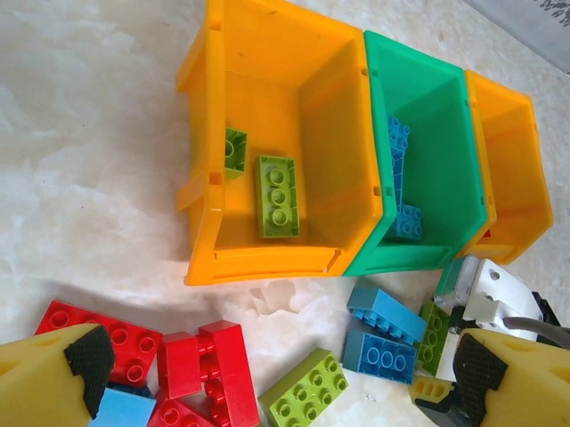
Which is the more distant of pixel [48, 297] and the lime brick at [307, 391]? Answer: The lime brick at [307, 391].
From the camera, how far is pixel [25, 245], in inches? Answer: Approx. 7.9 in.
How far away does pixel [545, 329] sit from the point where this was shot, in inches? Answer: Approx. 8.7 in.
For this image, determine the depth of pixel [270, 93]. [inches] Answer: Approx. 11.8 in.
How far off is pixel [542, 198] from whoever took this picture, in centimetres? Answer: Approx. 35.7 cm.
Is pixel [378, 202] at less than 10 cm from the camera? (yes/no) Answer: No.
